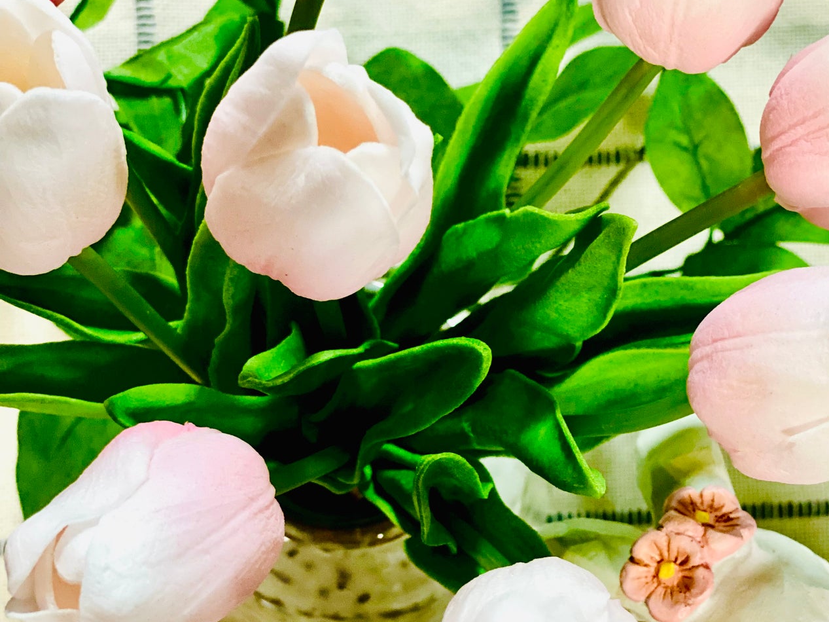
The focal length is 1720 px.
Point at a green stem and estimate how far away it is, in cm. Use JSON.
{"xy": [590, 134], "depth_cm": 39.8}
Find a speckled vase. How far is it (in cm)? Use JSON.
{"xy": [341, 609], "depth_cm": 49.7}
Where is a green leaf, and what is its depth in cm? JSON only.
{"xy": [491, 135], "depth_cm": 40.6}
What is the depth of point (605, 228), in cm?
36.8
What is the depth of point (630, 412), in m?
0.39
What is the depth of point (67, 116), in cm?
30.7
